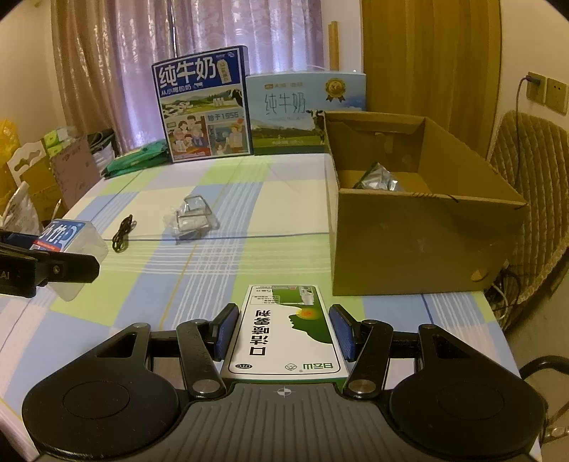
measured distance the surface at (370,118) to the surface at (138,105) (cm) = 150.2
closer to viewer the surface at (237,203) vs the surface at (338,227) = surface at (338,227)
the surface at (370,118) observed depth (cm) = 44.2
the surface at (144,53) depth (cm) = 109.9
the surface at (138,105) vs the surface at (164,34) nearer = surface at (164,34)
depth reading for the surface at (251,29) (cm) = 107.7
